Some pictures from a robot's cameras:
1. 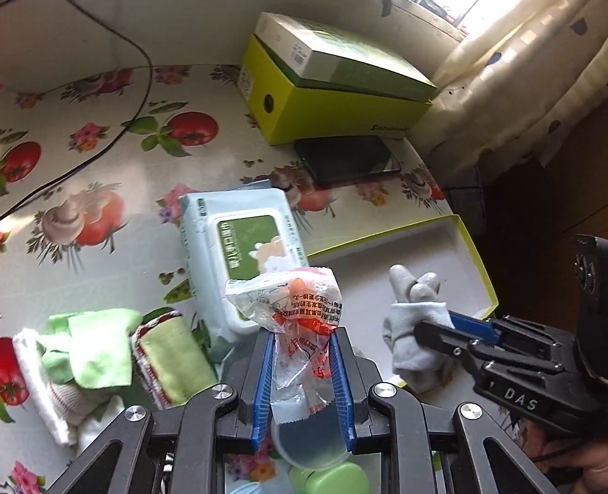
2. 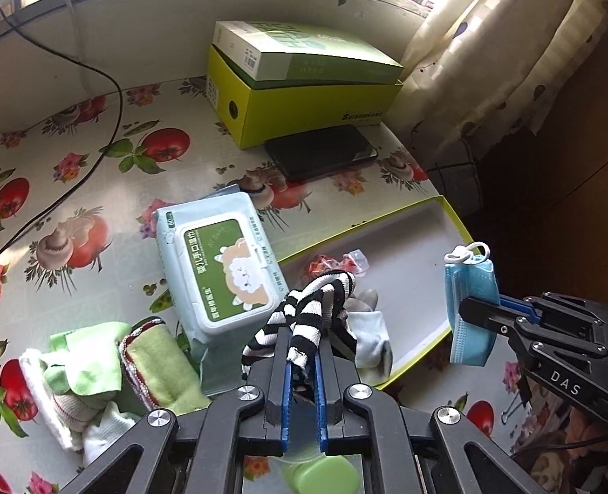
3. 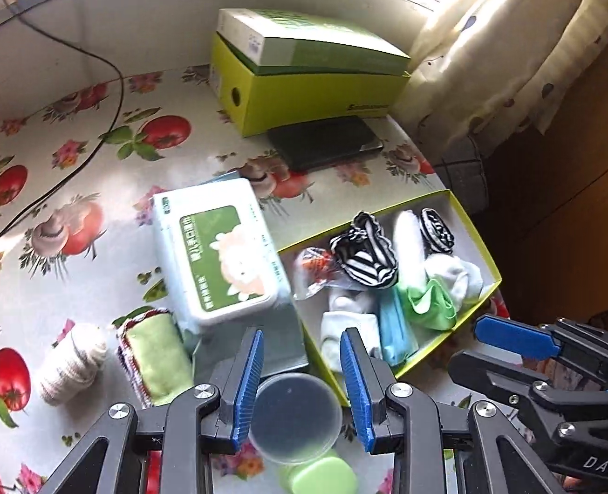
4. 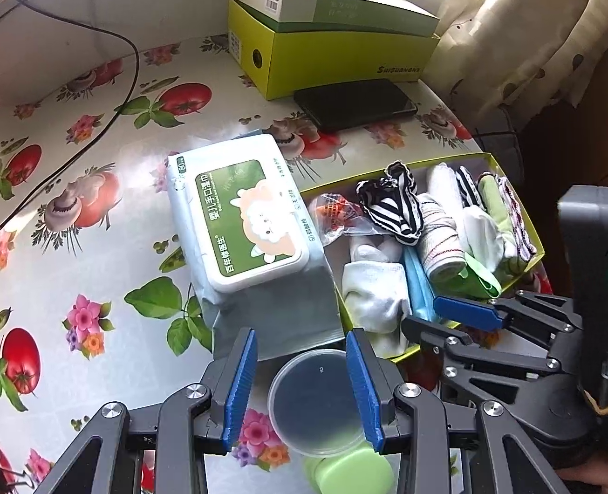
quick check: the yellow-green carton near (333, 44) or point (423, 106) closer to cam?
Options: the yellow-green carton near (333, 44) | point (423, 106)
the yellow-green carton near (333, 44)
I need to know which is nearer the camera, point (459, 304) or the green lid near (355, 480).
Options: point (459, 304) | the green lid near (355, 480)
the green lid near (355, 480)
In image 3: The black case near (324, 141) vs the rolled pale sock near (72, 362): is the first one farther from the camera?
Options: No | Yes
Yes
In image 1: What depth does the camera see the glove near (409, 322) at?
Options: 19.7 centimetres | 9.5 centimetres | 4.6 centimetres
19.7 centimetres
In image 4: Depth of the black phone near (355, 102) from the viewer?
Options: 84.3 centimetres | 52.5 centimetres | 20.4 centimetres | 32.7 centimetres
32.7 centimetres
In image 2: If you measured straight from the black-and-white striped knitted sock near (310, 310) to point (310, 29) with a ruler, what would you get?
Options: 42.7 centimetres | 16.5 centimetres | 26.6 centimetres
42.7 centimetres
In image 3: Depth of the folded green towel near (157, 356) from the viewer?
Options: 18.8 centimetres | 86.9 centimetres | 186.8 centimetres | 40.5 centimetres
18.8 centimetres
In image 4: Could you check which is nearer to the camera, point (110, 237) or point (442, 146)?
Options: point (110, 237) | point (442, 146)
point (110, 237)
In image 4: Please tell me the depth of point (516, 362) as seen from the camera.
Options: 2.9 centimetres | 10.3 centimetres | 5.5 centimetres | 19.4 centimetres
10.3 centimetres
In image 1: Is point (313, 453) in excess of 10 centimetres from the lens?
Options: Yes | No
Yes
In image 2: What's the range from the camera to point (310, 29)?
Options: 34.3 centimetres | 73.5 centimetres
34.3 centimetres
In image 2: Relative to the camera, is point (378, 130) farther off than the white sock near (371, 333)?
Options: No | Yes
Yes
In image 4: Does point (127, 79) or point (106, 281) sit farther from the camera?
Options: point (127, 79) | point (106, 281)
point (127, 79)
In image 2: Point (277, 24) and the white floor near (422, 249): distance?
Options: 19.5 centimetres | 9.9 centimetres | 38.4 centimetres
38.4 centimetres
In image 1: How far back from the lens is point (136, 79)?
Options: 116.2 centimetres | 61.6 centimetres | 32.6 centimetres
32.6 centimetres
